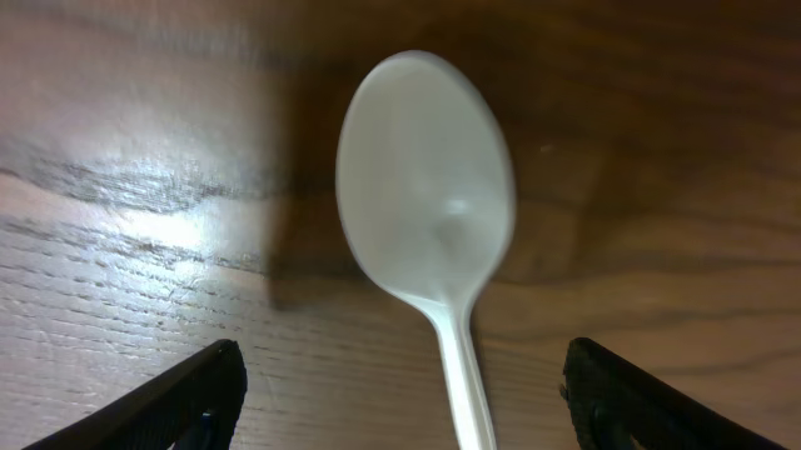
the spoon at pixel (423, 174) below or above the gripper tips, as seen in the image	above
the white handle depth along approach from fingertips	2 centimetres
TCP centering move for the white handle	right: 2 centimetres / down: 2 centimetres
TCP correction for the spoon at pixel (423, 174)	right: 1 centimetre / up: 4 centimetres
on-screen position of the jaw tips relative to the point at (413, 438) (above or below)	above
